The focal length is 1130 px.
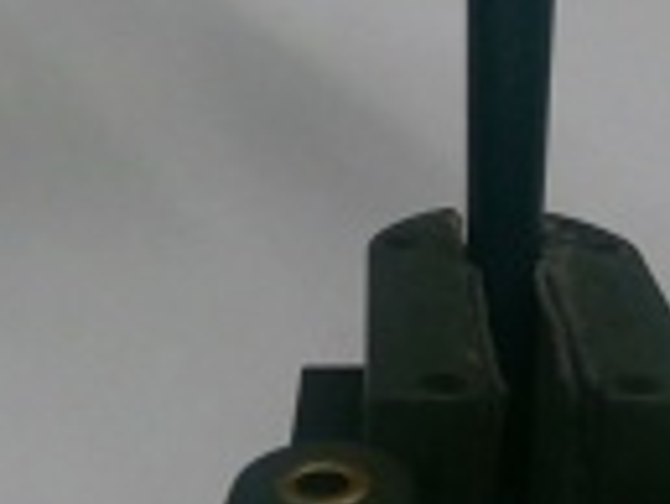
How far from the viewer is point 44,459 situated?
6.23 inches

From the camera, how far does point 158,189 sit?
8.10 inches

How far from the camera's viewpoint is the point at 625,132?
234 mm

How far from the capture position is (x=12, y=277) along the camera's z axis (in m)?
0.185

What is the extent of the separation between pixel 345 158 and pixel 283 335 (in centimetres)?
5.0

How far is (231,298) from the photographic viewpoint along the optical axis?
0.611 ft

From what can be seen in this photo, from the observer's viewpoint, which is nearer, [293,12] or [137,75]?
[137,75]

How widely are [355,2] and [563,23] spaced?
0.050 m

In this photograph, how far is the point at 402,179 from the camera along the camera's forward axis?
0.706ft

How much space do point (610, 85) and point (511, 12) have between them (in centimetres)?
17.8

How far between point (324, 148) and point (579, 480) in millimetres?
150

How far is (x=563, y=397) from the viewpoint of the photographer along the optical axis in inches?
3.16

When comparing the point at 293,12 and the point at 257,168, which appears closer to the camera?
the point at 257,168

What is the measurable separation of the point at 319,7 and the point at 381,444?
0.652 ft

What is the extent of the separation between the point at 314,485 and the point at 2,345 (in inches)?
4.49

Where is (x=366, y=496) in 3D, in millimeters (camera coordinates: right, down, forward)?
(2, 15, 69)

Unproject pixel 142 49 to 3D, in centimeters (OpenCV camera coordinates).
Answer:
(-4.0, -4.2, 24.2)

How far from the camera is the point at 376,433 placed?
0.249 ft

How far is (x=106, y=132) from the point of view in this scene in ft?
0.716

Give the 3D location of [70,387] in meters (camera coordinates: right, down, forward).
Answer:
(-0.039, 0.020, 0.169)
